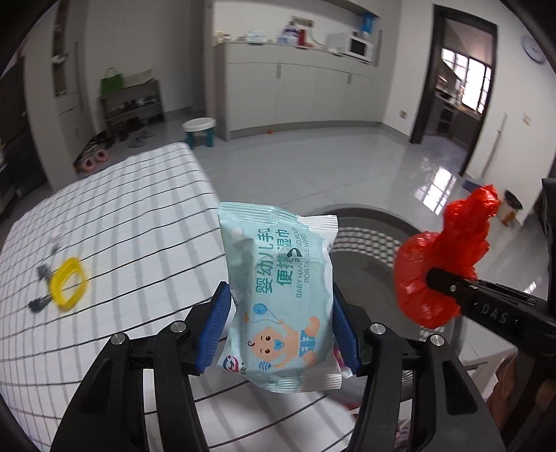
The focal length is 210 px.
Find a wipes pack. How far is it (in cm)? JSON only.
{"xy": [280, 339], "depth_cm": 9.2}
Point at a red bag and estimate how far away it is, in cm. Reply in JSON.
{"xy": [452, 250], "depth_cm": 12.3}
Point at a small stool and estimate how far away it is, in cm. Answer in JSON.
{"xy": [197, 124], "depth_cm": 136.2}
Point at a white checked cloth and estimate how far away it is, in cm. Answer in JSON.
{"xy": [139, 223], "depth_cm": 28.0}
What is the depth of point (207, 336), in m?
0.07
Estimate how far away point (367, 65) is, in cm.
159.4
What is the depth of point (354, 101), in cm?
188.9
